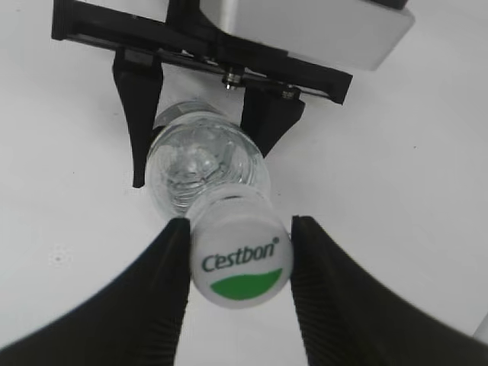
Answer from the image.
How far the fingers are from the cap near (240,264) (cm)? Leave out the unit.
1.6
